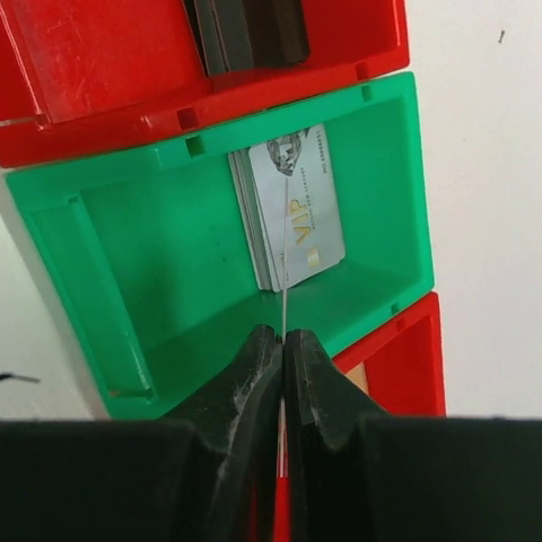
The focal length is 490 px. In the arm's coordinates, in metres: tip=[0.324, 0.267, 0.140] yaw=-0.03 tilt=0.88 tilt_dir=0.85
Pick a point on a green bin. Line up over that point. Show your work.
Green bin: pixel (130, 213)
Where the gripper would land: (133, 256)
Gap right in the image: about 0.000 m
Gap up in the image: about 0.022 m
Image right, in the arm's axes = (cos(yaw), sin(yaw)) = (cos(-0.03), sin(-0.03)) = (1.000, -0.030)
Image up, in the arm's axes = (-sin(yaw), cos(yaw)) = (0.030, 1.000)
Move = gap right * image right + gap up * image up = 0.000 * (1.000, -0.030) + 0.022 * (0.030, 1.000) = (0.001, 0.022) m
Target = tip + move = (0.324, 0.267) + (0.001, 0.022) = (0.325, 0.289) m
Length of the move = sqrt(0.001^2 + 0.022^2) = 0.022 m
Lined up before moving (within 0.02 m)? 0.022 >= 0.02, so no
